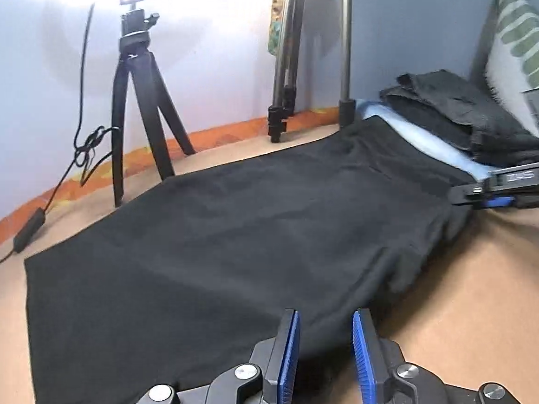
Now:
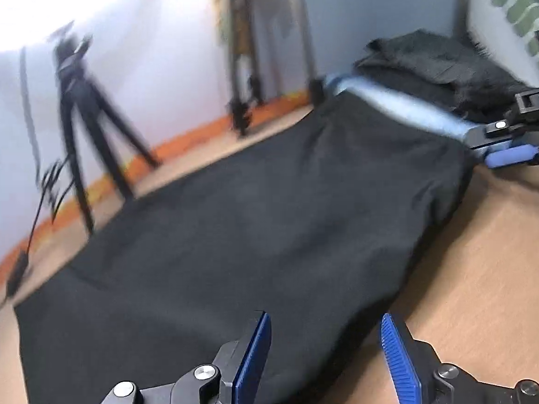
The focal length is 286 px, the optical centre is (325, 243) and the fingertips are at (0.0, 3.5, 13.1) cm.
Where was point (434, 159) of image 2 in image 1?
[445, 189]
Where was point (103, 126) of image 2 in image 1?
[155, 103]
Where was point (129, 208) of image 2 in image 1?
[165, 185]
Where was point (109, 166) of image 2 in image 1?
[150, 142]
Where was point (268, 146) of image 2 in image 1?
[301, 154]
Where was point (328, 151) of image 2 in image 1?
[355, 167]
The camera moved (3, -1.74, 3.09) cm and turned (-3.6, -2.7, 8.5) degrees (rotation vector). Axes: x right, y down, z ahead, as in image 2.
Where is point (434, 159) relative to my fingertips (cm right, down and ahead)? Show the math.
Match in image 1: (445, 189)
Lens distortion: too large to triangulate
Depth by eye: about 25.5 cm
Right of the camera: about 10.6 cm
Down from the camera: about -8.1 cm
Offset = (right, down, depth) - fingertips = (10.6, -8.1, 25.5) - (0.0, 3.5, 13.1) = (10.6, -11.6, 12.4) cm
Is that point where the fingertips would close? no
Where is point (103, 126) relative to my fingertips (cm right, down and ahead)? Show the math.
Match in image 1: (155, 103)
Lens distortion: too large to triangulate
Depth by eye: about 18.6 cm
Right of the camera: about -20.3 cm
Down from the camera: about -10.7 cm
Offset = (right, down, depth) - fingertips = (-20.3, -10.7, 18.6) - (0.0, 3.5, 13.1) = (-20.3, -14.2, 5.5) cm
Is that point where the fingertips would close? no
